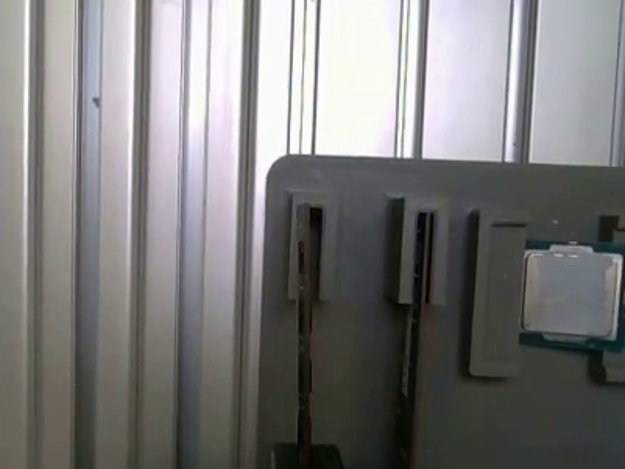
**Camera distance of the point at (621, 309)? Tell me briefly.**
21.7 centimeters.

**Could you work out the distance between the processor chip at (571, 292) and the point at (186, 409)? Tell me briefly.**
roughly 14.4 centimeters

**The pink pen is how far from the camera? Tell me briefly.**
The camera can't see the pink pen from here.

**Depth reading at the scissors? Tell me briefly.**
I'd need a view that shows the scissors, and this one doesn't.

